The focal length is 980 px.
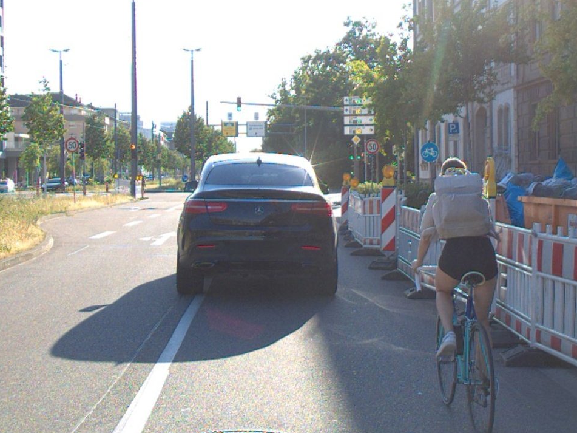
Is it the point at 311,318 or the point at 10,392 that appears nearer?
the point at 10,392

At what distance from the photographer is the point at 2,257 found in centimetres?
1578

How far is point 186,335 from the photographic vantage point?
928 cm

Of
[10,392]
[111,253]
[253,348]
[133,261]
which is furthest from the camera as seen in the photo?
[111,253]

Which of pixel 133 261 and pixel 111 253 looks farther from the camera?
pixel 111 253

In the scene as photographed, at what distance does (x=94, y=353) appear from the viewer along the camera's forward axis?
8335 mm

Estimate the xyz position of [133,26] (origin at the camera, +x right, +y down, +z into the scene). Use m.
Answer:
(-9.40, -10.98, 59.32)

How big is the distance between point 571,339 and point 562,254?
2.09 ft

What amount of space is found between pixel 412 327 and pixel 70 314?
3.61 meters

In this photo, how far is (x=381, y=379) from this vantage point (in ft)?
24.6

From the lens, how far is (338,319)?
1035 centimetres

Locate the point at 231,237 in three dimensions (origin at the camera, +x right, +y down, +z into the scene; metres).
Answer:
(-0.65, 0.22, 11.30)

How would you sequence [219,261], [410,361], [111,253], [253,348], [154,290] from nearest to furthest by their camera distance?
[410,361] → [253,348] → [219,261] → [154,290] → [111,253]

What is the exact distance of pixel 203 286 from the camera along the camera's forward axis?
1244cm

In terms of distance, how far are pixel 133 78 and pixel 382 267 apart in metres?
45.5

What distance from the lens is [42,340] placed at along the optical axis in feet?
29.3

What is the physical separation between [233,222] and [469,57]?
17782mm

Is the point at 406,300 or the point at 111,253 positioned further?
the point at 111,253

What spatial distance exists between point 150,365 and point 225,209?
3.66 meters

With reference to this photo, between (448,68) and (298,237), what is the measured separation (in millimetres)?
19427

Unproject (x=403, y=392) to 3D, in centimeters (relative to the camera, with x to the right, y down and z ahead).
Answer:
(81, 117, 693)

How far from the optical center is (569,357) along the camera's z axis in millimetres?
7585

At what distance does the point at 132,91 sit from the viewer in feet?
195
